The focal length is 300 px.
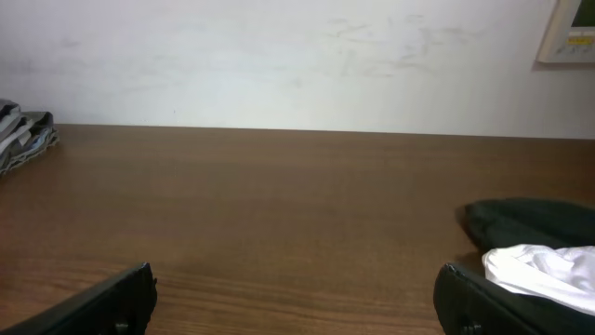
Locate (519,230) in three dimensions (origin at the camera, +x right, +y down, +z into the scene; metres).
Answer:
(0.250, 0.071, 0.333)

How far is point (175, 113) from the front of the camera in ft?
2.16

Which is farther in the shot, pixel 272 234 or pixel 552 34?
pixel 552 34

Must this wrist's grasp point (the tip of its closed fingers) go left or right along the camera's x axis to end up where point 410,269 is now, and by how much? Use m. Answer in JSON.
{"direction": "right", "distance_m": 0.122}

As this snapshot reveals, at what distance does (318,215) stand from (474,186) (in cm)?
24.8

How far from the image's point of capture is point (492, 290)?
71 millimetres

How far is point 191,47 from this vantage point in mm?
583

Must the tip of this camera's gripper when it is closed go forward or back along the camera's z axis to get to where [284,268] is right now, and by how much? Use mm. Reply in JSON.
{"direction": "forward", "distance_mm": 224}

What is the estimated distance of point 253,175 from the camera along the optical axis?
19.04 inches

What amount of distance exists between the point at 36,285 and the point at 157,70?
44.5cm

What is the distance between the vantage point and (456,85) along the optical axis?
566 mm

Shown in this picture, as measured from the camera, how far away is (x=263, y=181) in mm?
467

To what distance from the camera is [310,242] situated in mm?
351

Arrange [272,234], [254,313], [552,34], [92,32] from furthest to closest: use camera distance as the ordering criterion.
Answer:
[92,32]
[552,34]
[272,234]
[254,313]

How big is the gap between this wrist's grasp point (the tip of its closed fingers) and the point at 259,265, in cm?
24.0

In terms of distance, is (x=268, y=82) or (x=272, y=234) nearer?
(x=272, y=234)

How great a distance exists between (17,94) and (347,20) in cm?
73.9

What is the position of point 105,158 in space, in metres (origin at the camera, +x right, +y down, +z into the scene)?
(-0.343, -0.014, 0.542)

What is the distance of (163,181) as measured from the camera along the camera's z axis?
0.47 metres

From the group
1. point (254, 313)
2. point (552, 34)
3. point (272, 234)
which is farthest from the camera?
point (552, 34)

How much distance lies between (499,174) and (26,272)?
64.2cm

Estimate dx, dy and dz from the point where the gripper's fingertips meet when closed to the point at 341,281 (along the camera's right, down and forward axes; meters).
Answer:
(0.047, 0.081, 0.208)

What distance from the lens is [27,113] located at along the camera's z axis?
57.8 centimetres

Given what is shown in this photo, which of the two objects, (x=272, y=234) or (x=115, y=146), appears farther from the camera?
(x=115, y=146)

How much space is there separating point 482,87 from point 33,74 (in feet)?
3.03

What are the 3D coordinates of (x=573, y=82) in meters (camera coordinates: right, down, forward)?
(0.506, -0.152, 0.543)

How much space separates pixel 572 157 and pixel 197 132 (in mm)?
706
